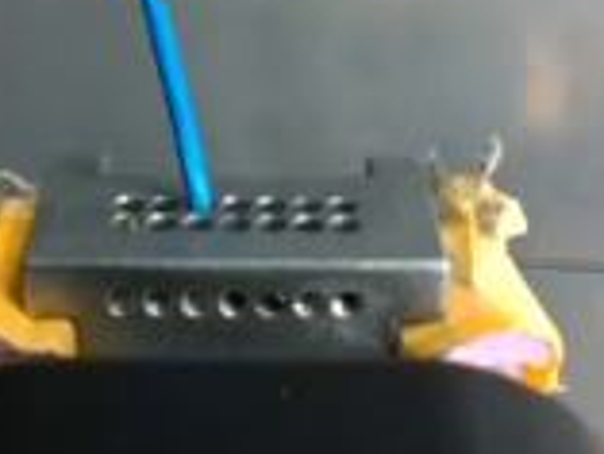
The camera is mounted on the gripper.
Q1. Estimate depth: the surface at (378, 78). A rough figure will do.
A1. 26 centimetres.

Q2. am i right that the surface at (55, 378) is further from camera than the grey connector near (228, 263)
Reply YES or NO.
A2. NO.

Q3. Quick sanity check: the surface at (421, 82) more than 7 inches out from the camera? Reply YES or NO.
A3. YES.

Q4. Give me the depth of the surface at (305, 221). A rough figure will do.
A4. 12 centimetres.

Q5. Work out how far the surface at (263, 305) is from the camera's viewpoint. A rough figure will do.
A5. 12 centimetres.

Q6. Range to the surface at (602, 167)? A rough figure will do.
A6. 26 centimetres.

